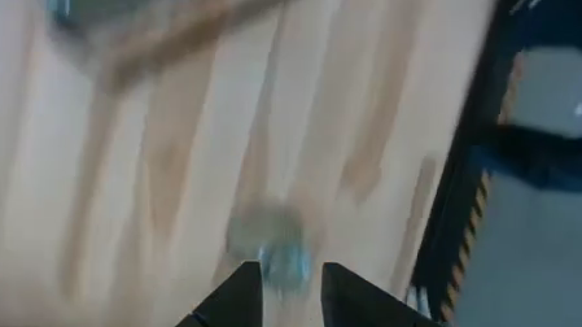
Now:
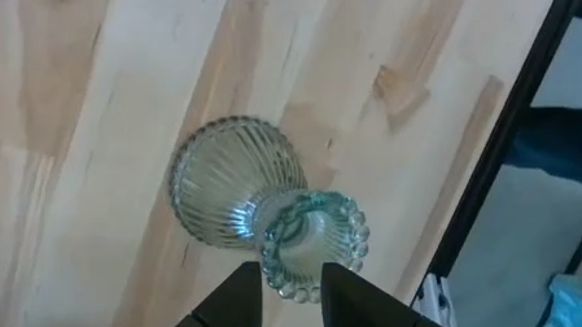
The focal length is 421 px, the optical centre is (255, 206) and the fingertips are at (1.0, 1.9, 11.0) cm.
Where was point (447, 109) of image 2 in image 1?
[398, 181]
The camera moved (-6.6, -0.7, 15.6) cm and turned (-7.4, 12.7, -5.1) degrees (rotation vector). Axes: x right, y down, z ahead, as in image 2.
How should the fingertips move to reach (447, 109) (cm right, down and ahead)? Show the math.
Match in image 1: (398, 181)
Lens distortion: small
With the camera's turn undone = (398, 181) rotated by (7.4, -12.7, 5.1) degrees = (305, 137)
Disparity in x = 305 - 447 = -142 px
Pixels from centre = 305 - 255 = 50 px
Depth = (focal length * move right - pixels from centre * move ahead) / disparity = (421 * (-6.6) - 50 * 15.6) / (-142) = (-2778.6 - 780) / (-142) = -3558.6 / (-142) = 25.1 cm
Right of the camera: about 11.6 cm
Down from the camera: about -5.8 cm
From the fingertips = (right, down, depth) - fingertips = (11.6, -5.8, 25.1) - (1.0, 1.9, 11.0) = (10.6, -7.7, 14.1) cm
Is that point where the fingertips would close? no
